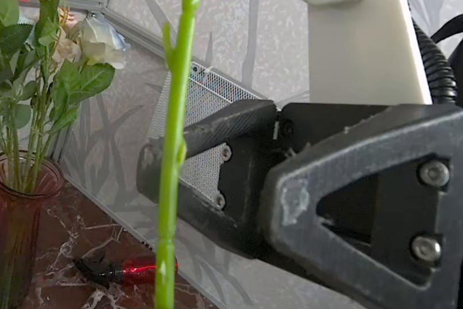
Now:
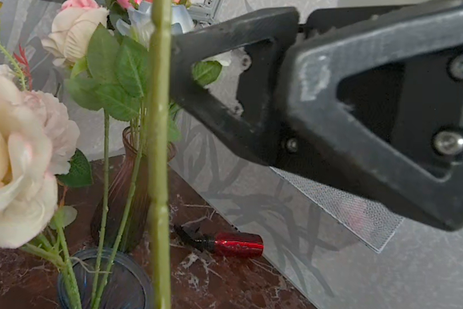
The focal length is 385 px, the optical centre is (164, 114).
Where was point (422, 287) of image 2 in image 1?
hidden
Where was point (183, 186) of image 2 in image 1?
[85, 204]
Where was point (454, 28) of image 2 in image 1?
moved
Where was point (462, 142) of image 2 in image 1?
moved
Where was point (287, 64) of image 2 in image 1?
moved
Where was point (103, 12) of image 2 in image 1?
out of view
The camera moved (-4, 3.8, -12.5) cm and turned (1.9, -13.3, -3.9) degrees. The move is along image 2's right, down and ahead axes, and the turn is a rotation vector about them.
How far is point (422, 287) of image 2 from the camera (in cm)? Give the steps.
In image 1: hidden, so can't triangulate
Estimated depth ≈ 74.7 cm
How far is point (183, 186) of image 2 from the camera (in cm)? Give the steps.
In image 1: (85, 204)
Lens distortion: small, but non-square pixels can throw off triangulation
Estimated depth ≈ 99.9 cm
